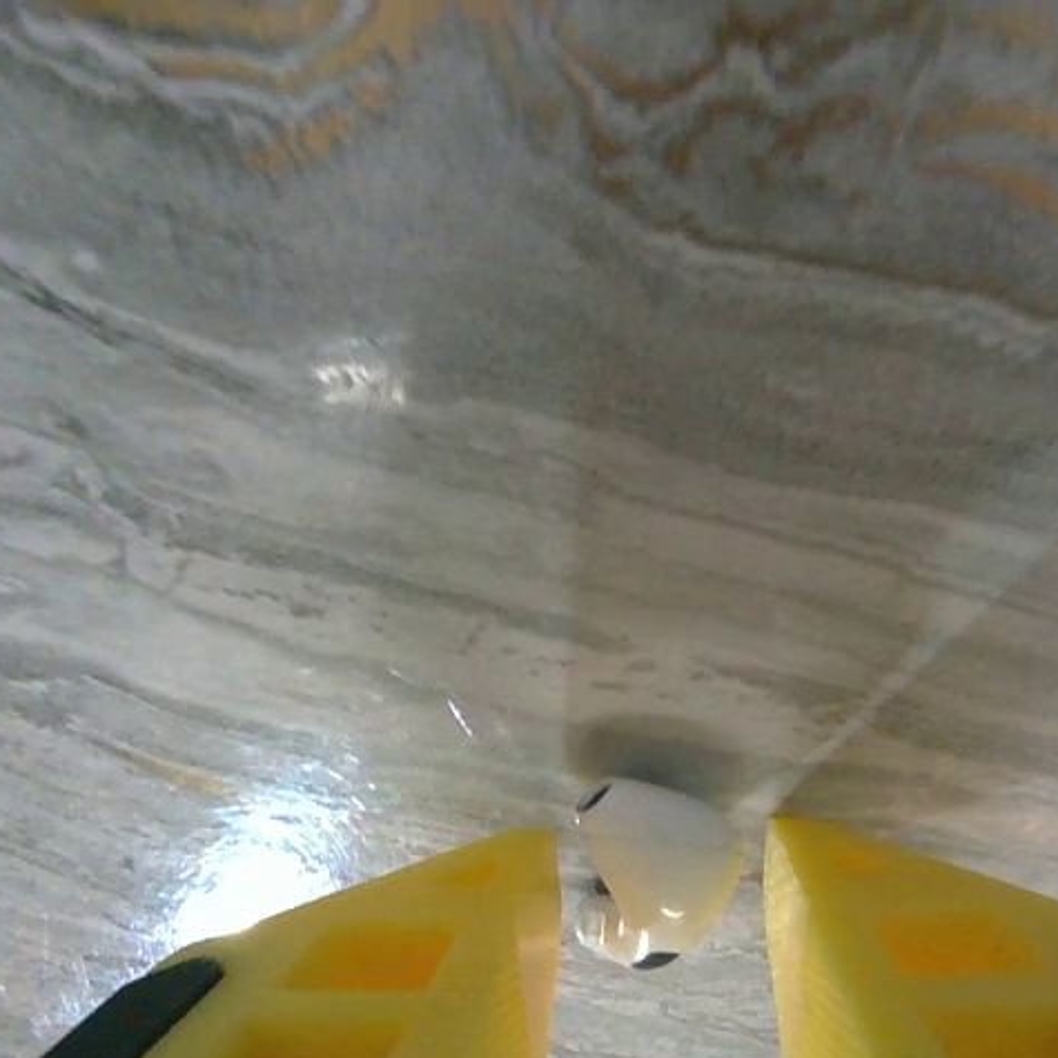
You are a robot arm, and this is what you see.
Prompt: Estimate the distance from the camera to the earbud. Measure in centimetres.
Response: 8 centimeters

